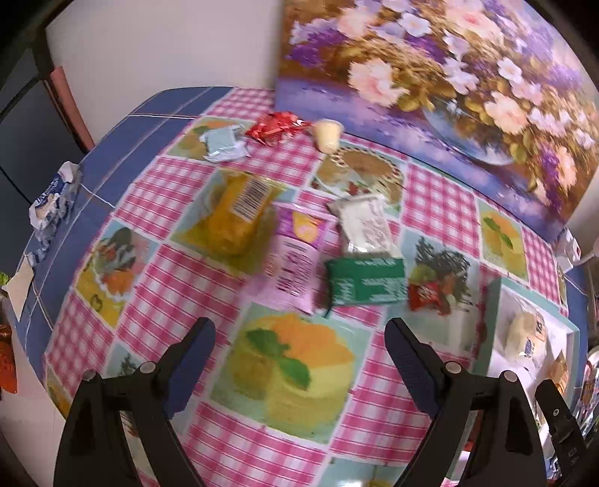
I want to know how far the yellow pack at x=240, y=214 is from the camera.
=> 7.9 inches
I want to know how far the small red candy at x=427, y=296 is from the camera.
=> 7.6 inches
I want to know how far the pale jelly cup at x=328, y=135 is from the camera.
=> 10.7 inches
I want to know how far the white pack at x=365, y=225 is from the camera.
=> 8.8 inches
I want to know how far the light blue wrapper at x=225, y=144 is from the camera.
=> 10.5 inches
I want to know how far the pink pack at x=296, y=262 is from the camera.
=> 7.3 inches
